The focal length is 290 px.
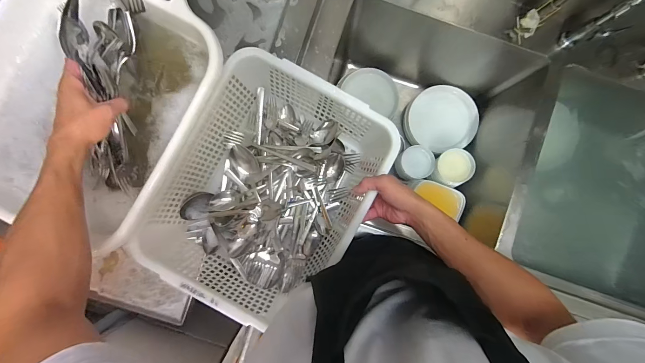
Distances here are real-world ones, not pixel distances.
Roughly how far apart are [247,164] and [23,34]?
414 mm

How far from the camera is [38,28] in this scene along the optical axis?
47.6 cm

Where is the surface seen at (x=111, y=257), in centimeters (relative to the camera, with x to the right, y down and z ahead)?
(-45.1, 16.3, 61.5)

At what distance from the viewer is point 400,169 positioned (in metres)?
0.912

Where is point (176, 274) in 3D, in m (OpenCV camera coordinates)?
(-0.254, 0.162, 0.498)

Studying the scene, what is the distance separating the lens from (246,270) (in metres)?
0.579

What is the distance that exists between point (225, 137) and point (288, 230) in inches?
9.04

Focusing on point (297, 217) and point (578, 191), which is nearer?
point (297, 217)

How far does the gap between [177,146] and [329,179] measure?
0.955 ft

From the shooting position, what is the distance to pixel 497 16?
70.7 cm

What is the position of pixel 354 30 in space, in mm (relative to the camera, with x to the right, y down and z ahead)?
(90, -424, 809)

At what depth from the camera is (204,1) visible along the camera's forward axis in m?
0.650

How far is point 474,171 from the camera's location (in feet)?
2.765

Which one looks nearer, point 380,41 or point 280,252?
point 280,252

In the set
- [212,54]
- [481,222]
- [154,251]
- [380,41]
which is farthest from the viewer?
[380,41]

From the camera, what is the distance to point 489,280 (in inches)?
16.34

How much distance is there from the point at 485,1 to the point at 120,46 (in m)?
0.771

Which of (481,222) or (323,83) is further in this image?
(481,222)

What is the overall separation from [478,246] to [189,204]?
52.8cm

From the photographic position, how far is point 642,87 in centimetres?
67.7

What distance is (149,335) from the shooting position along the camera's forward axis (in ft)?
1.950

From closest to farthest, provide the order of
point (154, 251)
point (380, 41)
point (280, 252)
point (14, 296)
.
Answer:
point (14, 296) < point (154, 251) < point (280, 252) < point (380, 41)

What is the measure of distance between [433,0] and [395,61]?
0.258 m
